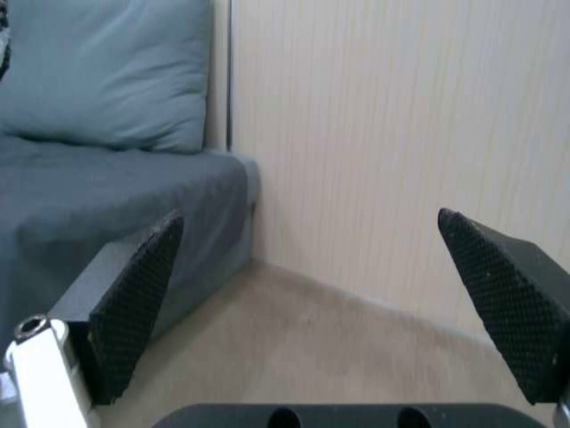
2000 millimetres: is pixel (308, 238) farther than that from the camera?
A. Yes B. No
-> B. No
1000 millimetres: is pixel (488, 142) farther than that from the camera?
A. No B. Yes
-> A. No
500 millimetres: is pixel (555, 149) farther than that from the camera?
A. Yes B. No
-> A. Yes
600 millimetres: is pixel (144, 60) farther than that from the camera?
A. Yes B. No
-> A. Yes
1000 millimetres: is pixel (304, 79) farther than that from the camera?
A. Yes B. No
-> B. No
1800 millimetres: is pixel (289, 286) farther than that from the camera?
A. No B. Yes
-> A. No
